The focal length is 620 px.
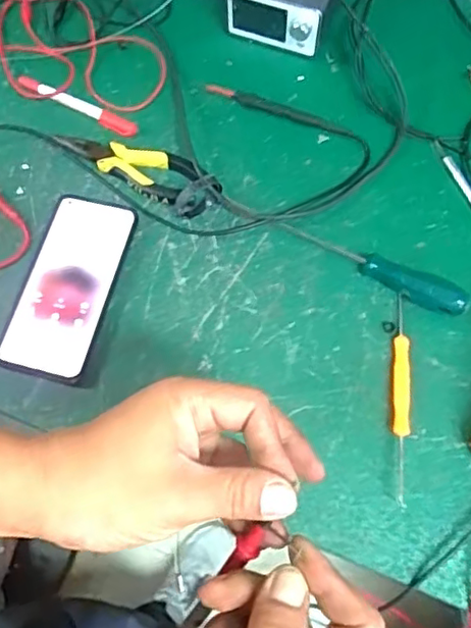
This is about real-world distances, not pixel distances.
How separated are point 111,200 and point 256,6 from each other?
0.801 feet

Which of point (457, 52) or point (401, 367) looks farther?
point (457, 52)

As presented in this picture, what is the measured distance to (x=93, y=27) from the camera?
2.099 ft

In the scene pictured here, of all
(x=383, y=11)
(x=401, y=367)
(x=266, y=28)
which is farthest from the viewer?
(x=383, y=11)

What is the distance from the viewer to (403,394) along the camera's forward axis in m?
0.494

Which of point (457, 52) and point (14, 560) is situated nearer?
point (457, 52)

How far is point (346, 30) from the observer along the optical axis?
624 mm

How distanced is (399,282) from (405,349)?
0.054 meters

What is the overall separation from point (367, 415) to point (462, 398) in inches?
3.06

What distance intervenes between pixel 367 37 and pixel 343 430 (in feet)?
1.198

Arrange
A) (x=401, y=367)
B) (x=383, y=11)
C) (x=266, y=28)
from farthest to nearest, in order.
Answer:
(x=383, y=11)
(x=266, y=28)
(x=401, y=367)

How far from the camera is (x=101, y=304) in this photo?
1.708 feet

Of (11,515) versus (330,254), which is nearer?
(11,515)

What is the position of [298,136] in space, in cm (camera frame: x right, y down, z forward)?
(6.1, -17.5, 59.2)

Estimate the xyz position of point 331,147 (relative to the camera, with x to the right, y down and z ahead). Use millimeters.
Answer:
(93, -161, 586)

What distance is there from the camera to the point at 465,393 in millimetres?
509

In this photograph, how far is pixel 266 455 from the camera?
30.2 cm

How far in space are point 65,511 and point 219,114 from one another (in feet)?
1.419

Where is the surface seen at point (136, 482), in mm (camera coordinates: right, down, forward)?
(-44, 74, 283)

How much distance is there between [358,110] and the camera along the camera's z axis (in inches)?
23.48

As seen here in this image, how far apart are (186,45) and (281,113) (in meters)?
0.134

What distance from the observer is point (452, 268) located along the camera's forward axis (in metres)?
0.542

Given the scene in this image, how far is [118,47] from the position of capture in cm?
62.9
